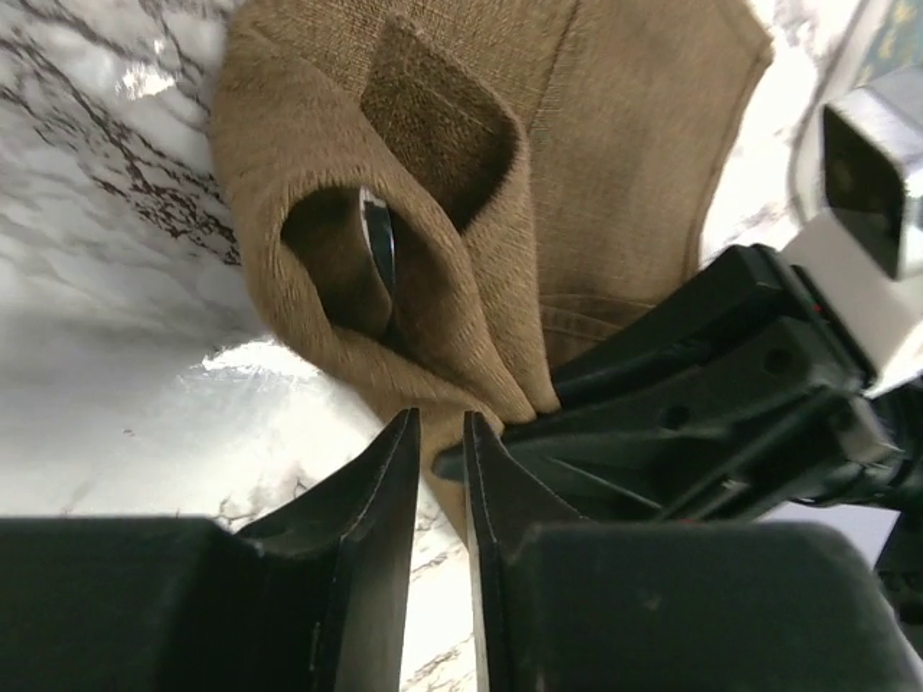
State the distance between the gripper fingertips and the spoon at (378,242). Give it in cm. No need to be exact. 6 centimetres
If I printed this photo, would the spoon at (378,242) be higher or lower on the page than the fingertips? higher
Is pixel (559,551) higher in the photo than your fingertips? no
